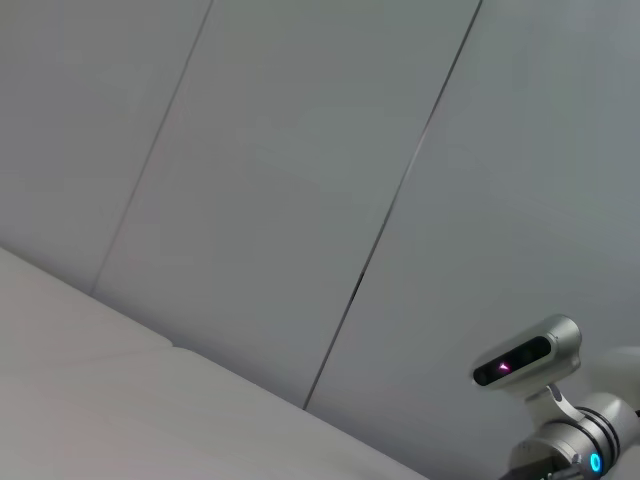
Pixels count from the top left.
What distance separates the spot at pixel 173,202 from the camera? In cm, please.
Depth: 95.2 cm.
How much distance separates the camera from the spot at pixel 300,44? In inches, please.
It's roughly 35.8 in from the lens.
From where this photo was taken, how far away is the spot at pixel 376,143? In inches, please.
Approximately 34.2 in.
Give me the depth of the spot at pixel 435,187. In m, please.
Maybe 0.842 m.
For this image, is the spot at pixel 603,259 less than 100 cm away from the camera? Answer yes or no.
yes
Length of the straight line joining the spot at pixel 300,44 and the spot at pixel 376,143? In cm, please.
About 19.3 cm.
